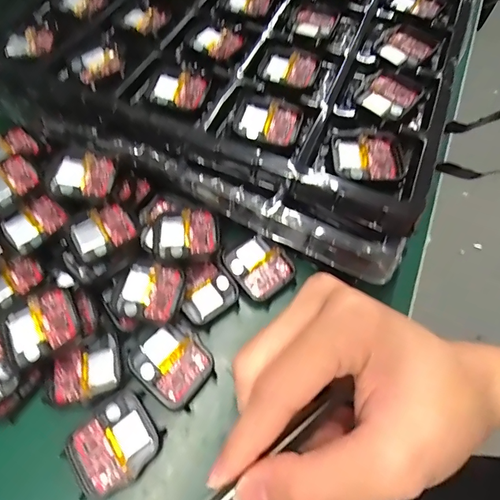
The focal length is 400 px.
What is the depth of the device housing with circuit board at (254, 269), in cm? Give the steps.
Edge pixels: (242, 243), (280, 291)
True size ≈ 4.0 cm
Size in pixels = √((280 − 242)² + (291 − 243)²) = 61 px
Depth = focal length × true size / size in pixels = 400 × 4.0 / 61 = 26.2 cm
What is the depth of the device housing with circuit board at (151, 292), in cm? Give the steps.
Edge pixels: (113, 287), (180, 304)
True size ≈ 4.2 cm
Size in pixels = √((180 − 113)² + (304 − 287)²) = 69 px
Depth = focal length × true size / size in pixels = 400 × 4.2 / 69 = 24.3 cm
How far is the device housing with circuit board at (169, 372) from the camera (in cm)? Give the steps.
Edge pixels: (142, 328), (198, 392)
True size ≈ 4.9 cm
Size in pixels = √((198 − 142)² + (392 − 328)²) = 85 px
Depth = focal length × true size / size in pixels = 400 × 4.9 / 85 = 23.1 cm
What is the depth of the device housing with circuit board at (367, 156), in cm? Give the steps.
Edge pixels: (332, 156), (401, 156)
True size ≈ 4.3 cm
Size in pixels = 401 − 332 = 69 px
Depth = focal length × true size / size in pixels = 400 × 4.3 / 69 = 24.9 cm
